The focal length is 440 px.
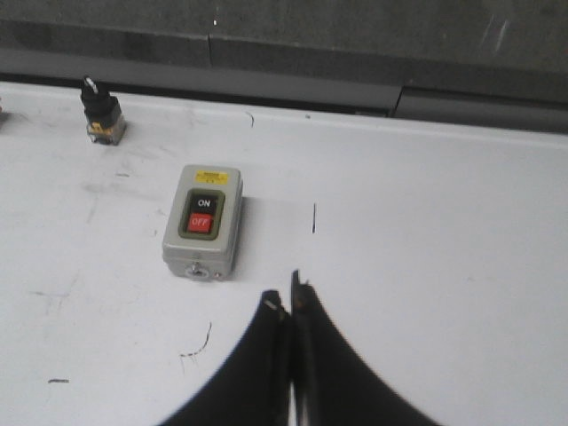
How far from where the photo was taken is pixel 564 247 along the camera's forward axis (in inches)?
17.28

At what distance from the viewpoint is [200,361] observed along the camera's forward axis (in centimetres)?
35.0

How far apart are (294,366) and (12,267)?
37.9 centimetres

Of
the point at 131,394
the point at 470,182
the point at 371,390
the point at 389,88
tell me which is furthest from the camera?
the point at 389,88

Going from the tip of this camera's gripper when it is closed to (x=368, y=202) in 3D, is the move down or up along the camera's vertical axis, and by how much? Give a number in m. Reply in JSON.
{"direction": "up", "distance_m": 0.032}

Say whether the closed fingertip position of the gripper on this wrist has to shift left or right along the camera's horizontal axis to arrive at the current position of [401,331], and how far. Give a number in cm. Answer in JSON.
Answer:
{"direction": "right", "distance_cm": 9.9}

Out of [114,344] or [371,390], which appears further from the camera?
[114,344]

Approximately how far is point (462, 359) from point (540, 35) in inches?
15.05

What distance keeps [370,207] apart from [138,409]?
0.280 m

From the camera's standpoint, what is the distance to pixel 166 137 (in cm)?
49.9

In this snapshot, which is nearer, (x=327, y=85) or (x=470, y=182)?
(x=470, y=182)

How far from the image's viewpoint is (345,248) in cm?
42.3

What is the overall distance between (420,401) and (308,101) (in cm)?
35.3

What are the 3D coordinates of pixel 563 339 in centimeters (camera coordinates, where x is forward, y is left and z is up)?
(37.8, -24.2, -11.8)

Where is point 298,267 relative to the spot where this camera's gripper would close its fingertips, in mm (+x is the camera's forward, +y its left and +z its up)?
(290, -13, -29)

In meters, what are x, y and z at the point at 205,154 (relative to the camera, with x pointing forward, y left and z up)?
(0.487, 0.085, 0.053)

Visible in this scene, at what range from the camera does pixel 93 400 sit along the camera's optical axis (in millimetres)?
328

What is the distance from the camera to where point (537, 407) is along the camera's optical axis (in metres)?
0.342

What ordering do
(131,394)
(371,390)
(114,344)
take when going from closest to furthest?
1. (371,390)
2. (131,394)
3. (114,344)

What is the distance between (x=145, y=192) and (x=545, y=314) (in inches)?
15.54

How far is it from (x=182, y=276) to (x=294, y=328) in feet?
1.041

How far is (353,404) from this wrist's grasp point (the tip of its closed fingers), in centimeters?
5.2

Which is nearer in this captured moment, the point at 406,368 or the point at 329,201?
the point at 406,368

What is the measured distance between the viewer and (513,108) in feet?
1.712

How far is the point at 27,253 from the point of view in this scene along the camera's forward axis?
399 millimetres

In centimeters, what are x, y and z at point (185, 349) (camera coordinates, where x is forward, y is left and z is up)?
(35.5, 7.8, -11.8)

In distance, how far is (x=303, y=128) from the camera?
1.713 ft
